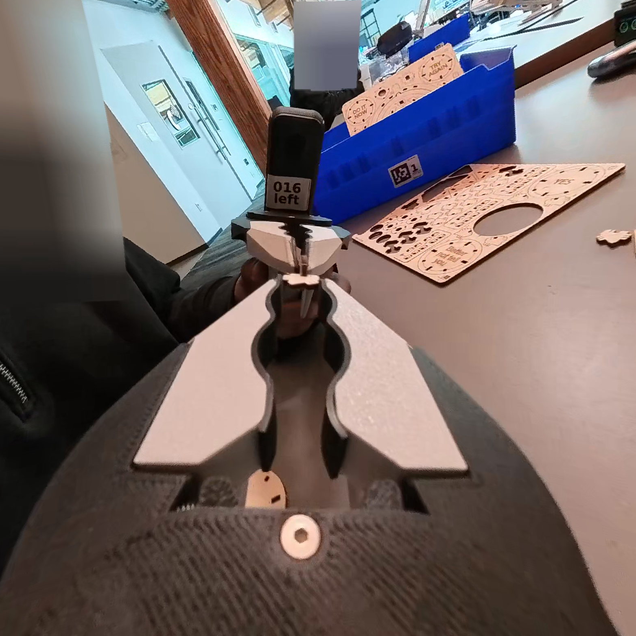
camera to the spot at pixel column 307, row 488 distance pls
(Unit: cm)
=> Close to 19.1 cm.
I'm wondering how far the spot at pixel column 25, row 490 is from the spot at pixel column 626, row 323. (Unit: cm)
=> It's about 35.8 cm.
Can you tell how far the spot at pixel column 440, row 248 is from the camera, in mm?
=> 312 mm, roughly.
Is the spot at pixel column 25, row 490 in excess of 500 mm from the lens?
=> No.
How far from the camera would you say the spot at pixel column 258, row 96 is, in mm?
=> The spot at pixel column 258, row 96 sits about 1663 mm away.
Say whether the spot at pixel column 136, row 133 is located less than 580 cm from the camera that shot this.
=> Yes.
